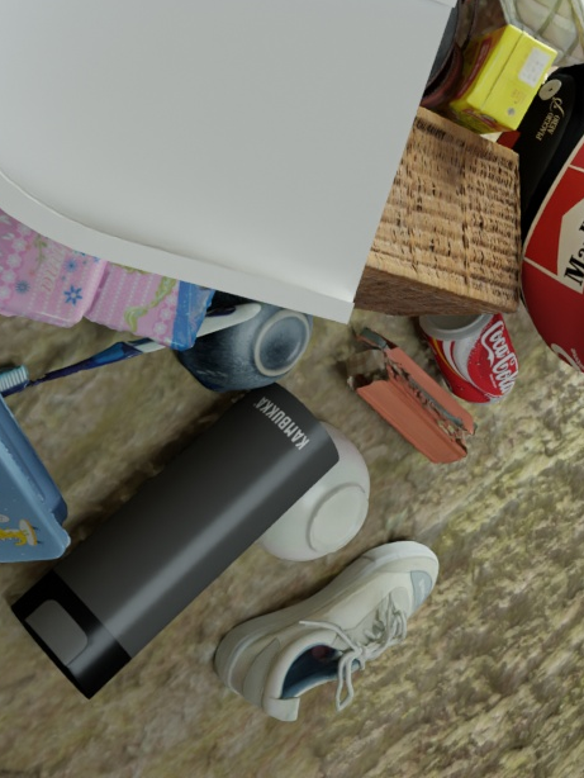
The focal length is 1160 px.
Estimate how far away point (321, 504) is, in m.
0.89
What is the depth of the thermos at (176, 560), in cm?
81.5
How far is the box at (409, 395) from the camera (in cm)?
96.1
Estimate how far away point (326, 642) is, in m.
0.96
